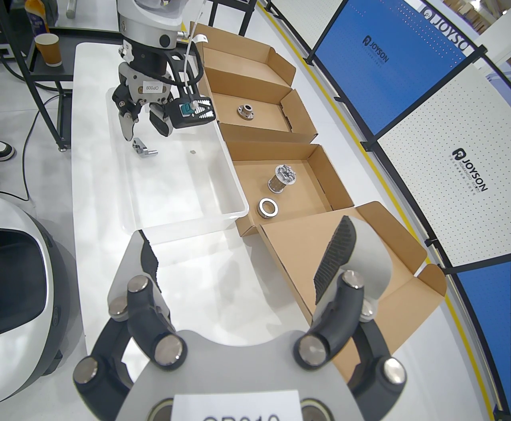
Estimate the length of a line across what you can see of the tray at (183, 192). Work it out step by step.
Physical size ≈ 22.0 cm
Edges: (116, 169), (227, 149)
Size in the image = √((227 - 116)² + (169 - 149)²) = 113 px
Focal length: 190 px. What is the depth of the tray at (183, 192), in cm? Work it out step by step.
Distance = focal length × physical size / size in the image = 190 × 22.0 / 113 = 37.0 cm
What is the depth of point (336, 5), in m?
2.060
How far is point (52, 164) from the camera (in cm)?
90.2
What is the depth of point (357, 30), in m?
1.923
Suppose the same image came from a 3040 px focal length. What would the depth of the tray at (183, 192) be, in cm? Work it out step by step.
Distance = focal length × physical size / size in the image = 3040 × 22.0 / 113 = 591.9 cm
